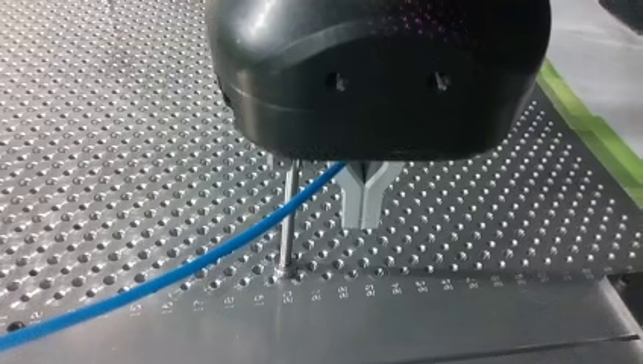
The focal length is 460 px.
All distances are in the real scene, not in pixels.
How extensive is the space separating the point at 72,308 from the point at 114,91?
0.831 ft

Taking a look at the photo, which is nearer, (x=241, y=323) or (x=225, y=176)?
(x=241, y=323)

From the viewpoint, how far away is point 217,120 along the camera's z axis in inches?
17.88

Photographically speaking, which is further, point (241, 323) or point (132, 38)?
point (132, 38)

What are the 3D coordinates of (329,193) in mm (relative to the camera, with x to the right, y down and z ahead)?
(3, -3, 399)

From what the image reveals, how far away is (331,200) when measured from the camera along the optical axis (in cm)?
39.3

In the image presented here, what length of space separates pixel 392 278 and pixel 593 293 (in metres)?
0.156

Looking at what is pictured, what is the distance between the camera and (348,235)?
368 mm

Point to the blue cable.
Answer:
[188,266]

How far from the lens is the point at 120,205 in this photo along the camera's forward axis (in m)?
0.365

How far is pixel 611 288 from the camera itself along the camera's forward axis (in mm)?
354

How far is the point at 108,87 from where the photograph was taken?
1.564 ft

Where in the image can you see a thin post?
(285, 220)

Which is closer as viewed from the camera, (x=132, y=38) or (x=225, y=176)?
(x=225, y=176)

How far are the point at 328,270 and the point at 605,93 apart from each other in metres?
0.461

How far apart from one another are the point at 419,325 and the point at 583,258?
16.1cm

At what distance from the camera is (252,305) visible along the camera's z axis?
0.315 metres

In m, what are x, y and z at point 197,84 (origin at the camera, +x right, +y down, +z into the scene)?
(-0.138, -0.120, 0.495)

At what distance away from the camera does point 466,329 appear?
0.320m
